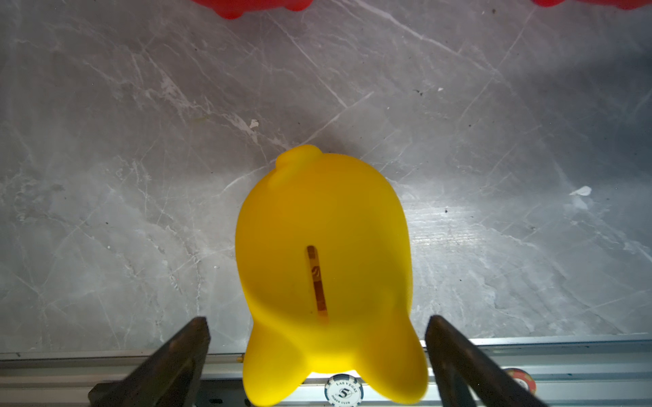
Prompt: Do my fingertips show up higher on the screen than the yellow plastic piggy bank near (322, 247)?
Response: no

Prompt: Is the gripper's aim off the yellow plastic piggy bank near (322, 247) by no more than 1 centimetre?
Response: no

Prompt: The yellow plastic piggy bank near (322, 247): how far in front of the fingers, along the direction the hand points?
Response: about 1.3 centimetres

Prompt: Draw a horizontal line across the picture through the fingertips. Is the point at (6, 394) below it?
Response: yes

